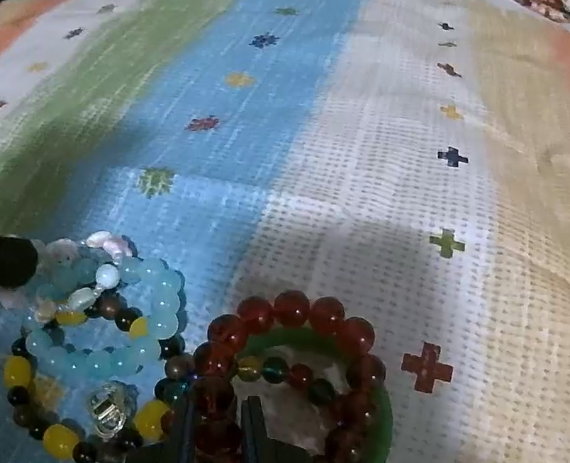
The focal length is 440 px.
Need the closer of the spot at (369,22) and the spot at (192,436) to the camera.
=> The spot at (192,436).
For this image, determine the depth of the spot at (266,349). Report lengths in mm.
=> 152 mm.
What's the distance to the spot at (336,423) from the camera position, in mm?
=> 136 mm.
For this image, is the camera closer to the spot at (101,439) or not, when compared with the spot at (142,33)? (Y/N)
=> Y.
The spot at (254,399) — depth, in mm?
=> 111 mm.
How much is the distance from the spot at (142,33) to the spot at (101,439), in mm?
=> 329 mm.
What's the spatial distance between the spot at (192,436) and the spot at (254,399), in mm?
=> 23 mm.
